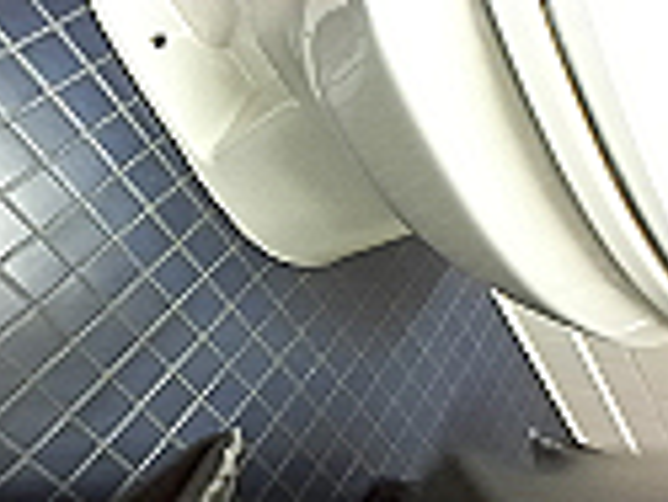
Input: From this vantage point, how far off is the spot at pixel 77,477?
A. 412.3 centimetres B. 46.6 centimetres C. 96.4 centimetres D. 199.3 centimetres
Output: B.
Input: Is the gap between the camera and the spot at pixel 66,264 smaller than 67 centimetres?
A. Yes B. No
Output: A.
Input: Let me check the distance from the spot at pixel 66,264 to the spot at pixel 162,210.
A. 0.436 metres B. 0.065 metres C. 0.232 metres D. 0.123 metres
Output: D.
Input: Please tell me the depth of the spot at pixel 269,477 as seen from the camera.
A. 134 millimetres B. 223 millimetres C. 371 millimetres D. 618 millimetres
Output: D.
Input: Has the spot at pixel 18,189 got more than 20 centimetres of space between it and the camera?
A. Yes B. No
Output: A.
